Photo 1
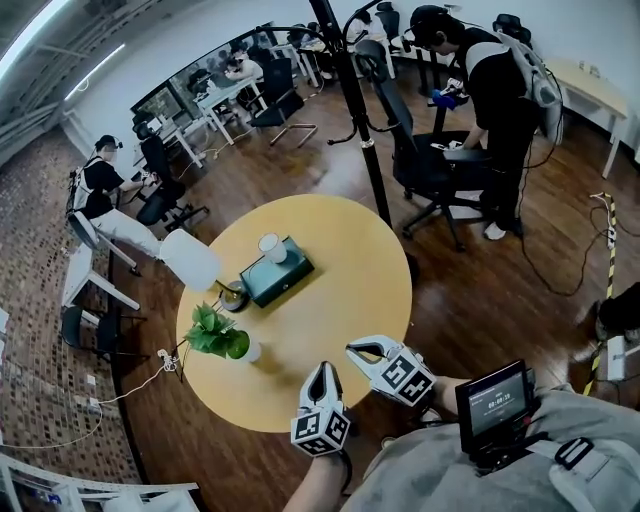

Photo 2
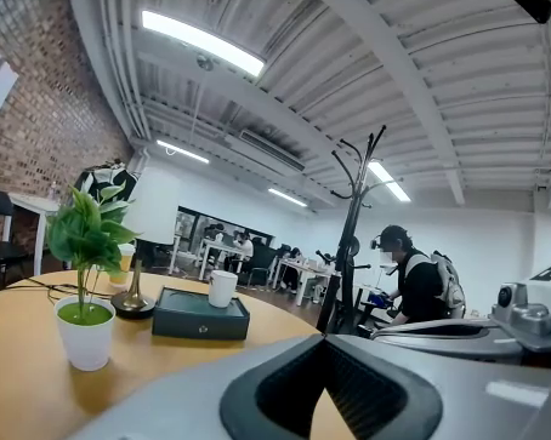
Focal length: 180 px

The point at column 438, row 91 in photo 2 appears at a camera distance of 4.1ft.
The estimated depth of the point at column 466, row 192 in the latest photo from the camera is 7.4ft.
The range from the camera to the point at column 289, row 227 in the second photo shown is 17.2ft.
